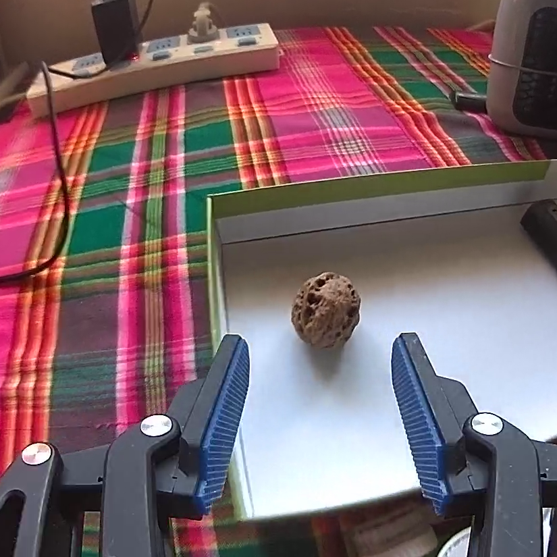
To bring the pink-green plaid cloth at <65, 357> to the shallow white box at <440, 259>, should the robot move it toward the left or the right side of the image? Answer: right
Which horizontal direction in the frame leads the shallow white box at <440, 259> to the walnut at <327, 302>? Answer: left
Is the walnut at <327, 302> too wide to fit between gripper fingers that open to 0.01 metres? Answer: yes
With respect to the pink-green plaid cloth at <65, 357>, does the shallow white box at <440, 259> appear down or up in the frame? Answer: up
